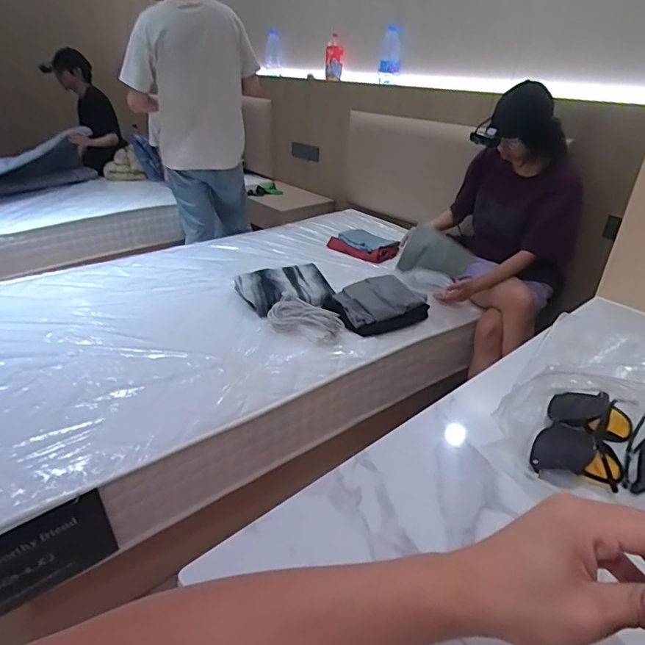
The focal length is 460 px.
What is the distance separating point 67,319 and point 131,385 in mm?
476

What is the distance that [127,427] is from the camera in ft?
3.546

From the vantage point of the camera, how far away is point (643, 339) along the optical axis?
61.7 cm

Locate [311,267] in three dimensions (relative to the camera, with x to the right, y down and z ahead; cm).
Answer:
(-4.3, -20.9, 173.5)

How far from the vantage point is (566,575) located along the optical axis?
25.3 centimetres

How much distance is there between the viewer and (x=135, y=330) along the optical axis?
1488 millimetres

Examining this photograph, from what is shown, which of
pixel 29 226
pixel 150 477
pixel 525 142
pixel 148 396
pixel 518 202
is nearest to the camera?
pixel 150 477

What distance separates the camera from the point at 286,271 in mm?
1717

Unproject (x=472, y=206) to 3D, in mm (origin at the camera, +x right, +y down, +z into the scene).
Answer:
(627, -486, 1921)

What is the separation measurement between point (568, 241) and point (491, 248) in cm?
27.8

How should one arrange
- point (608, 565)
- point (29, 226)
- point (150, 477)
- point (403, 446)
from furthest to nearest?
point (29, 226) → point (150, 477) → point (403, 446) → point (608, 565)

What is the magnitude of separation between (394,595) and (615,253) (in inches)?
28.46

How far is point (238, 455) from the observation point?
3.955 ft

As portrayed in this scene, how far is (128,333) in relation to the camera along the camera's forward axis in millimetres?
1448

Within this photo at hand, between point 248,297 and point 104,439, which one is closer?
point 104,439

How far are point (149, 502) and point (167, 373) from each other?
332mm

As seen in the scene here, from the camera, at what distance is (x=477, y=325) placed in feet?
5.561

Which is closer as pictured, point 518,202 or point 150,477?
point 150,477

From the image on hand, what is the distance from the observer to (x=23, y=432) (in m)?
1.031

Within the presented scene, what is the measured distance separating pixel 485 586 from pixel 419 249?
62.62 inches

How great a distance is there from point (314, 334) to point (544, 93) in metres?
1.051

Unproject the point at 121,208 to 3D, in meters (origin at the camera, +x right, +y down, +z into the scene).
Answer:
(-1.167, -0.664, 2.672)

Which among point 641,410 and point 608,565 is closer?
point 608,565
